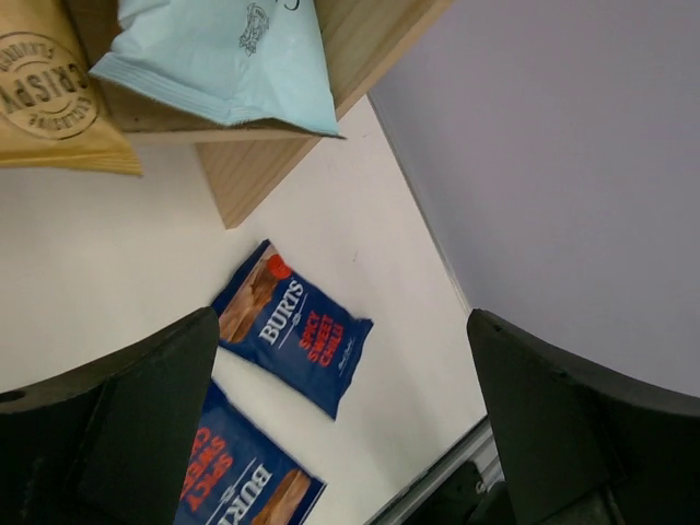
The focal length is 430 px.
Input: From this vantage point, how far off is point (491, 300)? [millimetres]
Output: Around 754 mm.
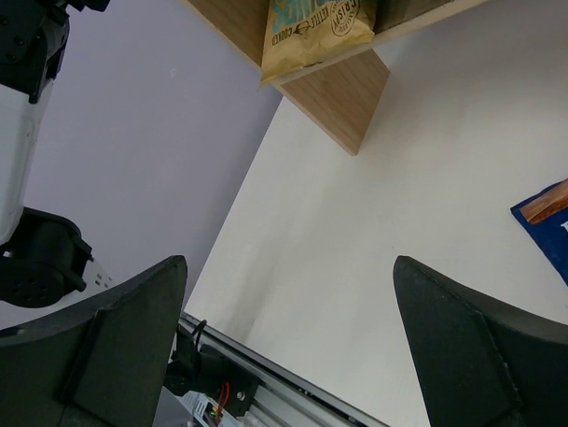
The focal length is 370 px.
Input: From this vantage point, how far off is point (369, 329)? [millimetres]
Output: Around 482 mm.
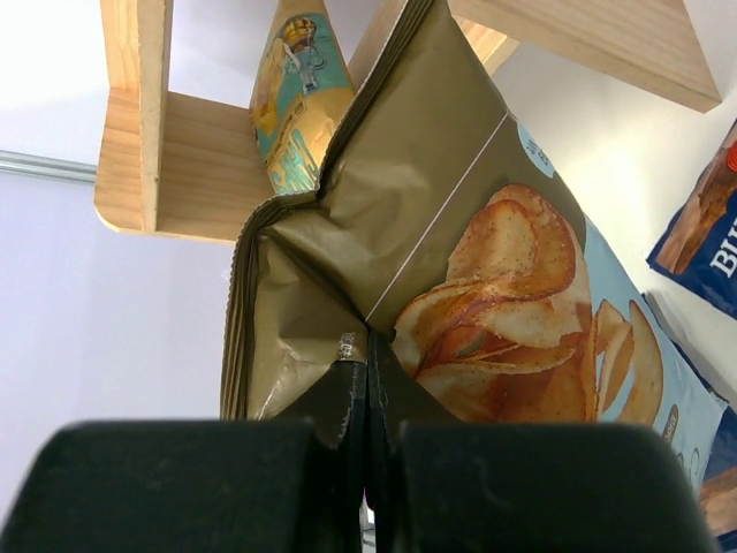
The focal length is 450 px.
Input: From this vantage point, how far off is point (249, 45)? [millimetres]
Output: Around 673 mm.
